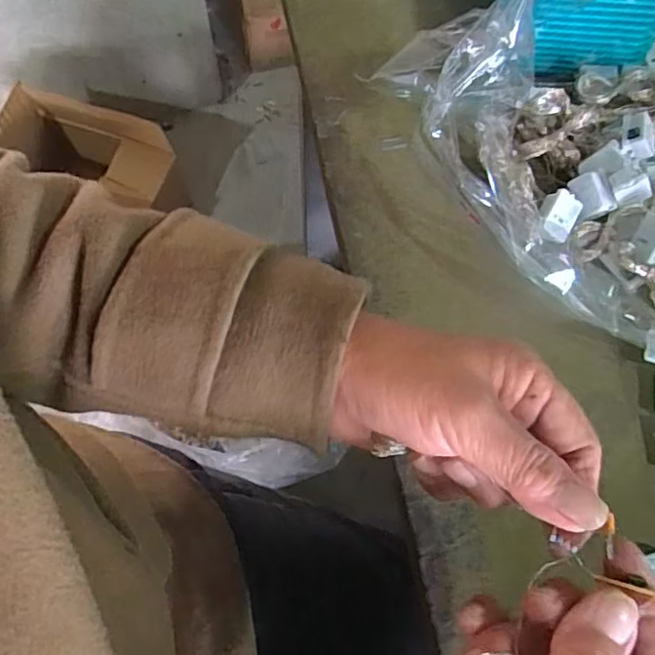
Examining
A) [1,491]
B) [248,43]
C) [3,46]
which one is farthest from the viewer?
[248,43]

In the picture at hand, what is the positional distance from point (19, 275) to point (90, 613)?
0.478ft

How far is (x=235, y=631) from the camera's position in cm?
36.6

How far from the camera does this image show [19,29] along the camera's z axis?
99.9 centimetres

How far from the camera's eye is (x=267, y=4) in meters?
1.154

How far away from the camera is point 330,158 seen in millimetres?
391

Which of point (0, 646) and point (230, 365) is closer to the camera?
point (0, 646)

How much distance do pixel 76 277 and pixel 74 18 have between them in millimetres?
946

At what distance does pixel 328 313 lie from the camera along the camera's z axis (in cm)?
24.0

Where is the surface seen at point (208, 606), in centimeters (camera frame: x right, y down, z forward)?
(-7.1, 16.7, 35.8)

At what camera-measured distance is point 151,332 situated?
24.7 cm

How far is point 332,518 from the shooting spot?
0.499 meters

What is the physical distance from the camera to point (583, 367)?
1.126 ft

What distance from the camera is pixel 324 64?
16.42 inches

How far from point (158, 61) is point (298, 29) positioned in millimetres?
793

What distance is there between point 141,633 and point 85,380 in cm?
10.7

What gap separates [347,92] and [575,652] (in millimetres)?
348

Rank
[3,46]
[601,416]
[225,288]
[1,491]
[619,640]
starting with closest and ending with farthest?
[1,491]
[619,640]
[225,288]
[601,416]
[3,46]

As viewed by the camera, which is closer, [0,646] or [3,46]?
[0,646]

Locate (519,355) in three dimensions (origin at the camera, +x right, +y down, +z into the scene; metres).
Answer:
(0.077, 0.011, 0.241)

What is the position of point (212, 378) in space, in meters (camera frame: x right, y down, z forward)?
(-0.048, 0.021, 0.249)

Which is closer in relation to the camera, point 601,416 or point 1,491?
point 1,491

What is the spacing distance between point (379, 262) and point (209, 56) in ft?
3.055
